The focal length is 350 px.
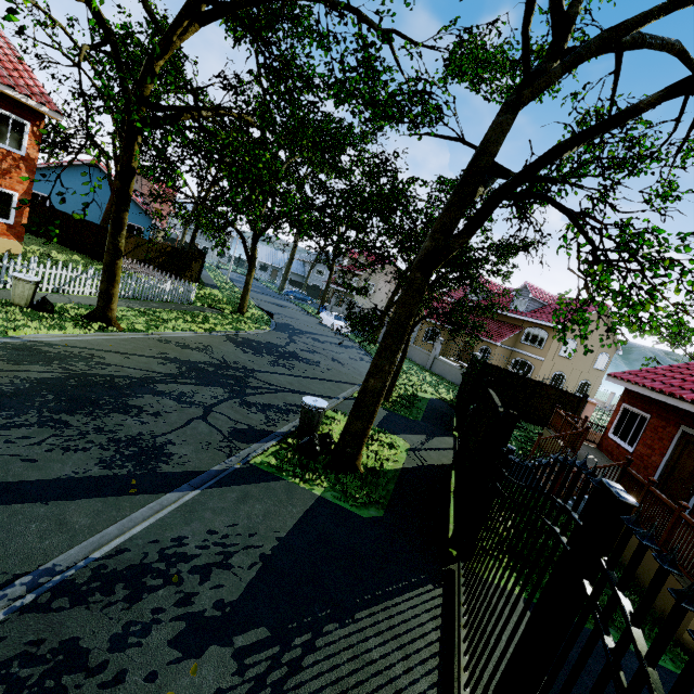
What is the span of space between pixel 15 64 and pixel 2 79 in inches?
96.6

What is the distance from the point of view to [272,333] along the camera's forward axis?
20.3 metres

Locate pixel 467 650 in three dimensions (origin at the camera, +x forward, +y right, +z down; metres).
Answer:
(3.96, 1.38, 3.45)

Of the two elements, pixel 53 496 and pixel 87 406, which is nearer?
pixel 53 496

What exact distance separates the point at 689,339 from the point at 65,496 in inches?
1211

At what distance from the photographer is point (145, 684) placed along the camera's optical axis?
9.78 ft

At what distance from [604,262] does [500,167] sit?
2.62 meters

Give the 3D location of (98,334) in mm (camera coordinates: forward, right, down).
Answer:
(10742, -7704, -386)

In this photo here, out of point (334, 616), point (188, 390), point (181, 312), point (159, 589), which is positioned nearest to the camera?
point (159, 589)

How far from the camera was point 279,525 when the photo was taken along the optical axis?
5.34 meters

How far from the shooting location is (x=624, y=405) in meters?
13.4

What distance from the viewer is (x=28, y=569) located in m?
3.66

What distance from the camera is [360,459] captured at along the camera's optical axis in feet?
25.2

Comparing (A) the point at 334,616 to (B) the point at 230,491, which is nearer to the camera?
(A) the point at 334,616

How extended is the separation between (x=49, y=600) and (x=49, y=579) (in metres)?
0.28

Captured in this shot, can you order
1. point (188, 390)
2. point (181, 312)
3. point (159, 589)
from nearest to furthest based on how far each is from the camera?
point (159, 589), point (188, 390), point (181, 312)

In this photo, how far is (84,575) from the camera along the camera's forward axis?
3770 mm

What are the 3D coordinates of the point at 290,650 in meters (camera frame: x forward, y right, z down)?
(3.61, -0.59, 3.16)

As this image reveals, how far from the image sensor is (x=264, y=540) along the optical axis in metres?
4.95

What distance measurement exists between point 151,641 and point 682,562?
8.20 m

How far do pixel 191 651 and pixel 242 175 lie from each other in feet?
30.8

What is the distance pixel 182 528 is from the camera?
15.6ft

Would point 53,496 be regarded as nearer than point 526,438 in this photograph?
Yes
